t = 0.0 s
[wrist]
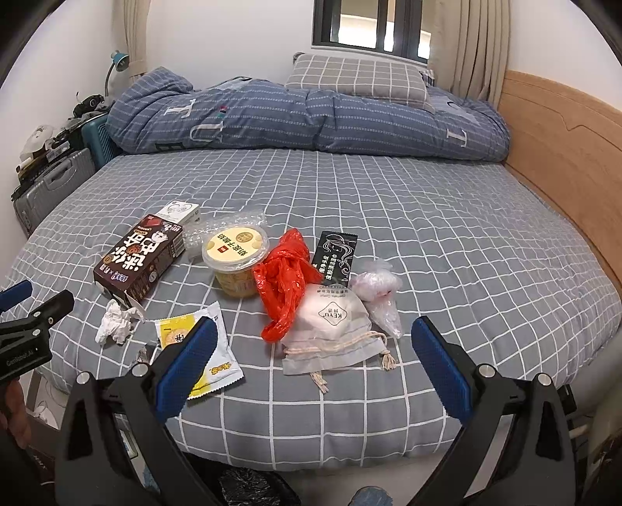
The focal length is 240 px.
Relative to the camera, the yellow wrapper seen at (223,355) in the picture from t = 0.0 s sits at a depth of 8.7in.
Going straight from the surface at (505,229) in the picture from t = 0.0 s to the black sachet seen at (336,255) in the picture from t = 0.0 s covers 18.8in.
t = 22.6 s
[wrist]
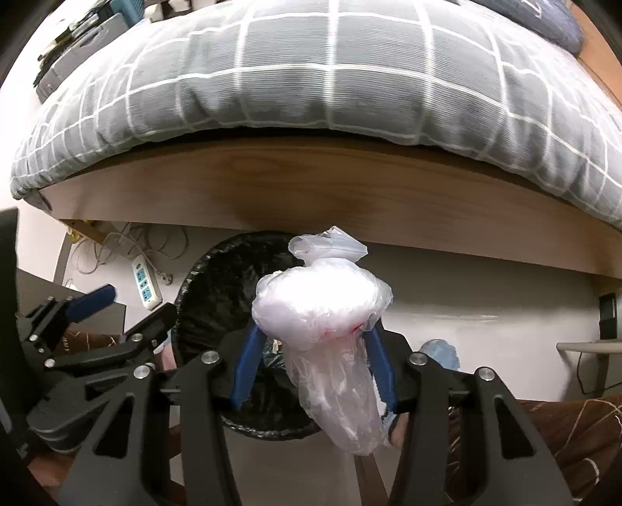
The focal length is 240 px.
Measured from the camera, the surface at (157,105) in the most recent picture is 4.3in away.
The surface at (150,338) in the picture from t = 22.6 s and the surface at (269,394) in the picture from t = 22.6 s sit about 12.2in from each other.
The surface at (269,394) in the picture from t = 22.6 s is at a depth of 13.8in.
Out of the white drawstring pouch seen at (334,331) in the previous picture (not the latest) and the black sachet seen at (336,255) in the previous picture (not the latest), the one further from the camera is the black sachet.
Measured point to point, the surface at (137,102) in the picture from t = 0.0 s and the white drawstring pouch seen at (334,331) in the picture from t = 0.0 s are 47.3in apart.
